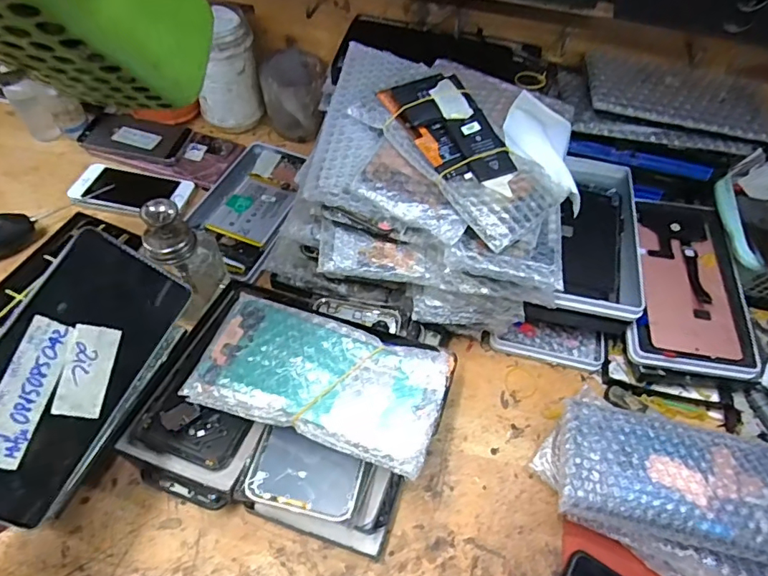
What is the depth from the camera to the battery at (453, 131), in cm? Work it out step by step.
Opposite edges: (412, 81), (488, 181)
Physical size across the line of sight ≈ 9.3 cm
Size in pixels = √((488 − 412)² + (181 − 81)²) = 126 px
Focal length ≈ 500 px
Distance from the camera = focal length × physical size ÷ size in pixels = 500 × 9.3 ÷ 126 = 36.9 cm
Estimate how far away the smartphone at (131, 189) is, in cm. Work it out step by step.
Opposite edges: (75, 182), (187, 203)
Physical size across the line of sight ≈ 12.5 cm
Size in pixels = √((187 − 75)² + (203 − 182)²) = 114 px
Distance from the camera = focal length × physical size ÷ size in pixels = 500 × 12.5 ÷ 114 = 54.8 cm
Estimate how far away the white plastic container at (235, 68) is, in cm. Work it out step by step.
Opposite edges: (216, 4), (235, 132)
Physical size across the line of sight ≈ 15.1 cm
Size in pixels = √((235 − 216)² + (132 − 4)²) = 129 px
Distance from the camera = focal length × physical size ÷ size in pixels = 500 × 15.1 ÷ 129 = 58.5 cm
